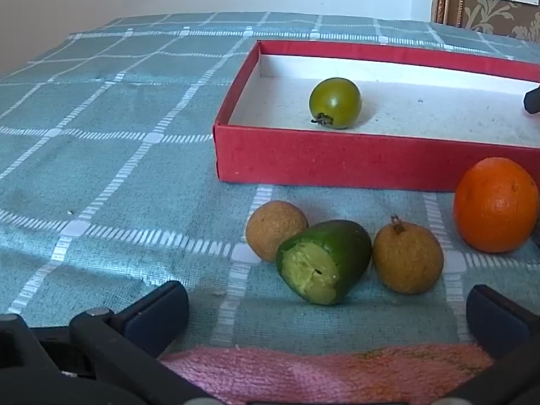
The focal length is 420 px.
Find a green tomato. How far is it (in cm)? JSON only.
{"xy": [334, 103], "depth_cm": 26.5}
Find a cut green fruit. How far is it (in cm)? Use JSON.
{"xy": [322, 262], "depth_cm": 14.5}
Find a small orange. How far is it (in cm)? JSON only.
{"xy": [495, 203], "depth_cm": 16.9}
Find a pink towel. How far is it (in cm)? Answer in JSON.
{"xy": [378, 375], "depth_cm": 11.5}
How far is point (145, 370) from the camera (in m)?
0.07
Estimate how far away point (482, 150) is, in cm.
20.8
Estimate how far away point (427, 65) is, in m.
0.37
